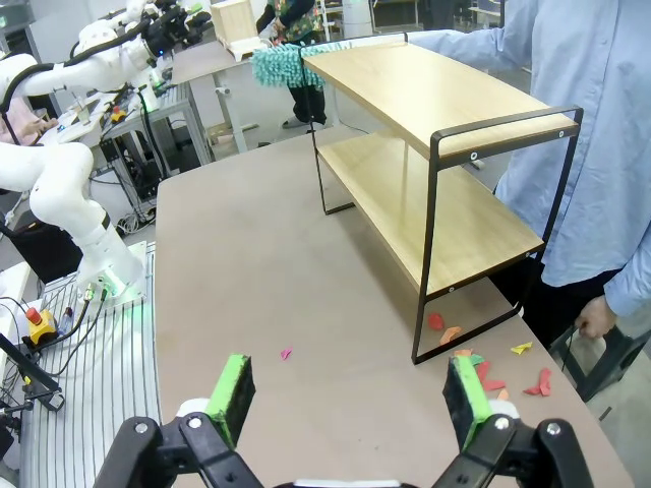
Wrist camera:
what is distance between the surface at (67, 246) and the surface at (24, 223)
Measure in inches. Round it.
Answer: It comes to 15 inches.
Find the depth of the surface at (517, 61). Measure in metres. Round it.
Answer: Close to 0.60 metres.
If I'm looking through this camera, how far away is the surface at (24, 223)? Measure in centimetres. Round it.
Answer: Around 179 centimetres.
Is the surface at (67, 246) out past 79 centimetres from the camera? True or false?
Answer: true
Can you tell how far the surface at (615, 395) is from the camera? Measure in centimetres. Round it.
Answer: Roughly 106 centimetres.
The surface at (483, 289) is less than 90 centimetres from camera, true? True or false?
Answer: true
